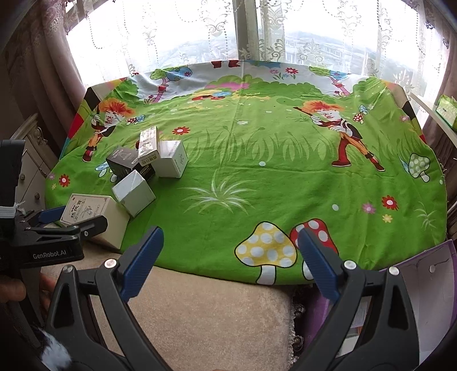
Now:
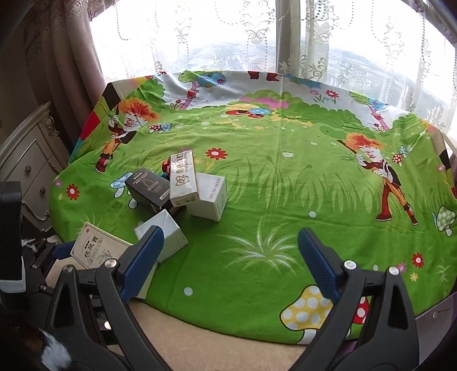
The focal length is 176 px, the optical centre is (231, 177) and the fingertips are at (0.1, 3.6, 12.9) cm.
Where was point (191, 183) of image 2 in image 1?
[153, 146]
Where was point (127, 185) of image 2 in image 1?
[107, 161]
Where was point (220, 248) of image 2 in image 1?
[180, 198]
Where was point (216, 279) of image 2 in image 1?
[177, 222]
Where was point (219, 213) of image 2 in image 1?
[179, 170]
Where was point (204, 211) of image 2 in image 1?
[166, 169]
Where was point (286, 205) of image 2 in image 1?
[238, 159]
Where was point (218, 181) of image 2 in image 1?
[176, 143]
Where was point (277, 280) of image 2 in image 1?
[229, 219]
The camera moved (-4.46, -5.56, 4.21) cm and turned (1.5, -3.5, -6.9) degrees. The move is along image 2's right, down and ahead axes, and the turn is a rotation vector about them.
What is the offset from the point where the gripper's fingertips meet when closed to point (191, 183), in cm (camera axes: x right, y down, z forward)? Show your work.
Same point in image 1: (153, 146)
Lens distortion: too large to triangulate
Estimated depth: about 18.7 cm
Right of the camera = (x - centre x) * depth / focal length = (191 - 231) * 18.7 / 176 = -4.2 cm
Down from the camera = (y - centre y) * depth / focal length = (183 - 177) * 18.7 / 176 = 0.6 cm
From the fingertips = (right, down, depth) - fingertips = (-4.2, 0.6, 18.7) - (0.1, 3.6, 12.9) = (-4.3, -3.0, 5.8) cm
If I closed now, would that point be between the fingertips? no
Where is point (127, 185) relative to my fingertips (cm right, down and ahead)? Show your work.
Same point in image 1: (107, 161)
Lens distortion: too large to triangulate
Estimated depth: about 21.4 cm
Right of the camera: about -14.5 cm
Down from the camera: about 1.1 cm
From the fingertips = (right, down, depth) - fingertips = (-14.5, 1.1, 21.4) - (0.1, 3.6, 12.9) = (-14.6, -2.5, 8.5) cm
If I closed now, would that point be between the fingertips? no
